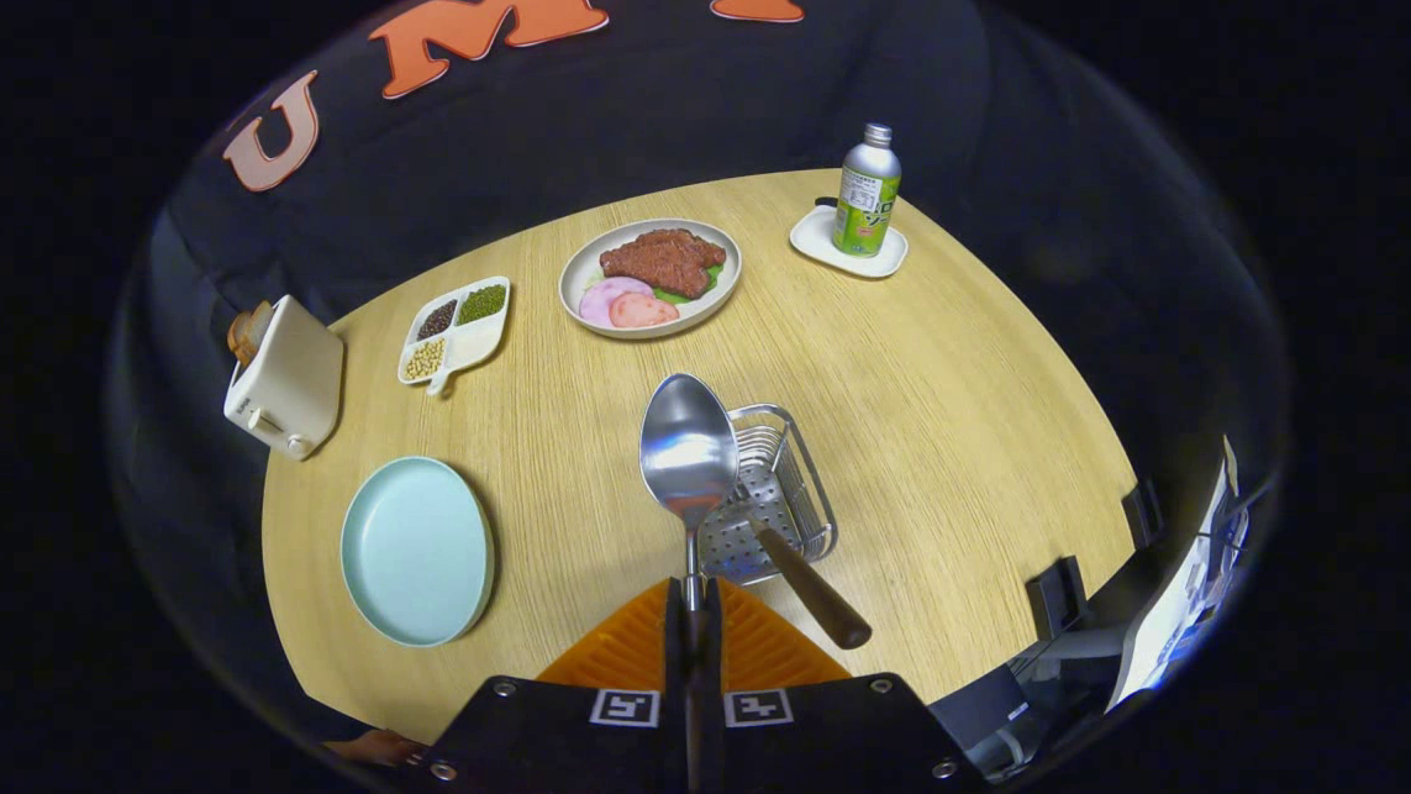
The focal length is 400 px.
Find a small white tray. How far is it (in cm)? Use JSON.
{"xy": [814, 229], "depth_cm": 44.3}
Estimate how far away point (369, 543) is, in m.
0.306
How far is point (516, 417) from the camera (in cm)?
37.6
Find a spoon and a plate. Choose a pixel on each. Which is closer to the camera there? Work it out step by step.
Spoon: at (688, 432), depth ≈ 16.7 cm
Plate: at (414, 537), depth ≈ 31.2 cm
Compare the depths: 16.7 < 31.2
Closer to the camera: spoon
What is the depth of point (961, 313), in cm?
36.4
